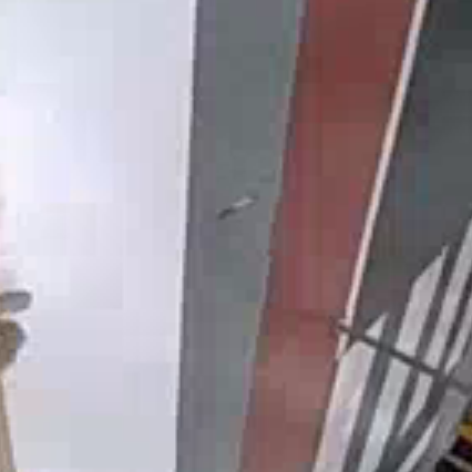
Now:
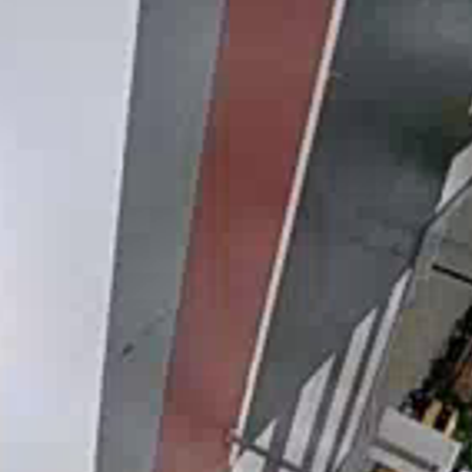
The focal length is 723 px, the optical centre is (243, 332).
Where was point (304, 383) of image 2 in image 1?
[415, 278]
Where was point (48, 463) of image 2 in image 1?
[116, 90]
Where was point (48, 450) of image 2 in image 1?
[114, 63]
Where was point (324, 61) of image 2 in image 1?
out of view
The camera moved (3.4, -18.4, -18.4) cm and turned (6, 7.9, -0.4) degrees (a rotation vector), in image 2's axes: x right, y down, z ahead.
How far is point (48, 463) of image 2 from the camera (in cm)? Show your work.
Match in image 1: (116, 90)
Lens distortion: small
With the camera's turn undone = (116, 90) rotated by (-6, -7.9, 0.4) degrees = (17, 164)
Shift in y = 164 - 463 = -299 px
Pixels from centre = 164 - 332 = -168 px
Depth = (focal length * move down - pixels from centre * move ahead) / shift = (723 * (-18.4) - (-168) * (-18.4)) / (-299) = (-13303.2 - 3091.2) / (-299) = -16394.4 / (-299) = 54.8 cm
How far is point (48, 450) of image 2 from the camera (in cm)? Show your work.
Match in image 1: (114, 63)
Lens distortion: small
With the camera's turn undone = (114, 63) rotated by (-6, -7.9, 0.4) degrees = (16, 138)
Shift in y = 138 - 450 = -312 px
Pixels from centre = 138 - 332 = -194 px
Depth = (focal length * move down - pixels from centre * move ahead) / shift = (723 * (-18.4) - (-194) * (-18.4)) / (-312) = (-13303.2 - 3569.6) / (-312) = -16872.8 / (-312) = 54.1 cm
